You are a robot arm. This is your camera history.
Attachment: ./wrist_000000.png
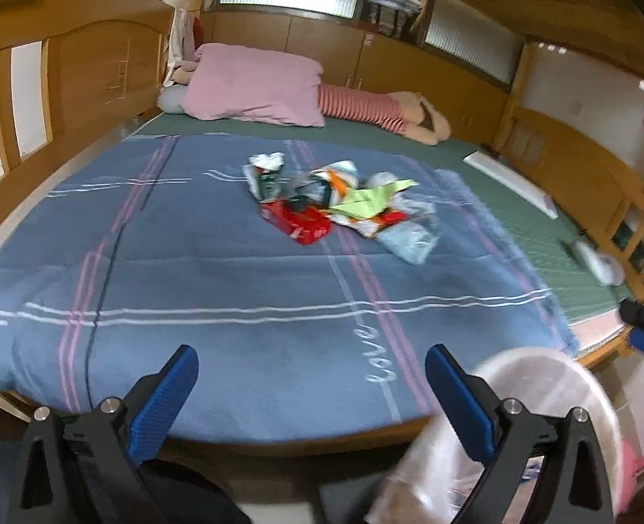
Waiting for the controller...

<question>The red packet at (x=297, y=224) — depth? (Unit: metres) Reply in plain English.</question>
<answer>0.378 metres, roughly.</answer>
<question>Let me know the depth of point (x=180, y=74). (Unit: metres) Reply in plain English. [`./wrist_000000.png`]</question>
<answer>0.814 metres or so.</answer>
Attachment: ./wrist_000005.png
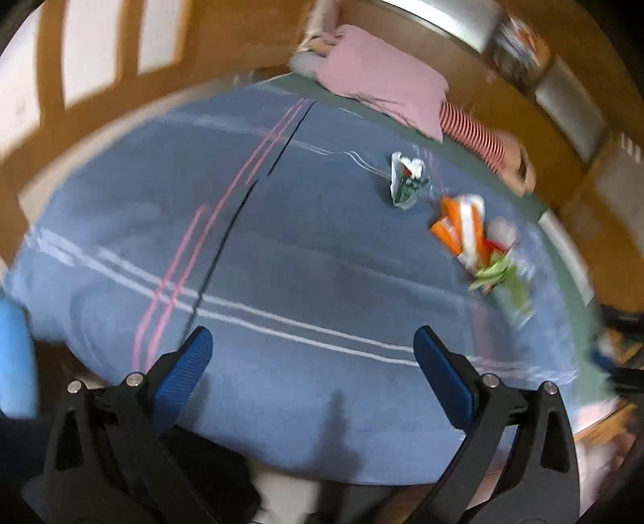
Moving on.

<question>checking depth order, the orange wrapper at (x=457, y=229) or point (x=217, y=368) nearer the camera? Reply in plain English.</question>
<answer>That's point (x=217, y=368).</answer>
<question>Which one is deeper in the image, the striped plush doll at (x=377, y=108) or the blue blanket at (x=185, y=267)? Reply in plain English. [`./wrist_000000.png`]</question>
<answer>The striped plush doll is further.</answer>
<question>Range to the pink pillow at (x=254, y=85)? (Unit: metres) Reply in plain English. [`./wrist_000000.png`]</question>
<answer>0.803 metres or so.</answer>
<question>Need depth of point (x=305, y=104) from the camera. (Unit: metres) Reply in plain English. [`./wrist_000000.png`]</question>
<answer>Close to 0.881 metres.</answer>
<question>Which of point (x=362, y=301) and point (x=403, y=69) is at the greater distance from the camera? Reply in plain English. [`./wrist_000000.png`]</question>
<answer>Point (x=403, y=69) is farther.</answer>
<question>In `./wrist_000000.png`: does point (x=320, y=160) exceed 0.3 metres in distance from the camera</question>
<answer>yes</answer>
